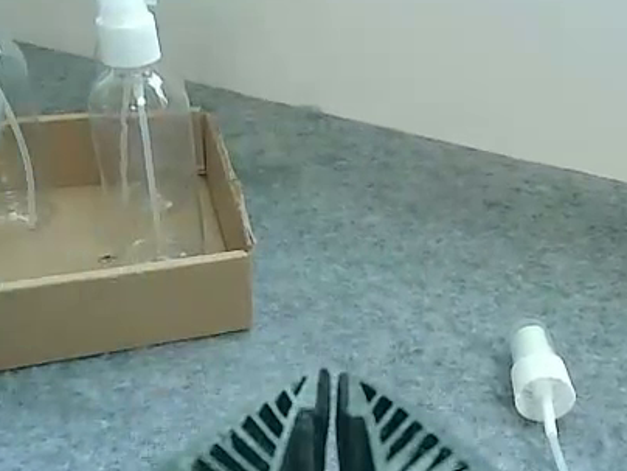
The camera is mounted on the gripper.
Tell me if pixel (584, 266) is farther away than pixel (314, 75). Return a boolean.
Answer:
False
What's the distance between pixel (547, 437) and pixel (399, 100)? Use cm. Roughly is fine.
Answer:
~27 centimetres
Which sits in front relative to the camera, pixel (101, 414) or pixel (602, 300)?
Answer:
Pixel (101, 414)
What is the true 3D distance from pixel (602, 300) to pixel (584, 266)? Use cm. Roughly is fine.
Answer:
~3 centimetres
Tell me which of pixel (536, 367) and pixel (399, 100) sits nearer to the lens.
Answer:
Pixel (536, 367)
depth of pixel (547, 437)
Use cm. Roughly is fine.
Answer:
~26 centimetres
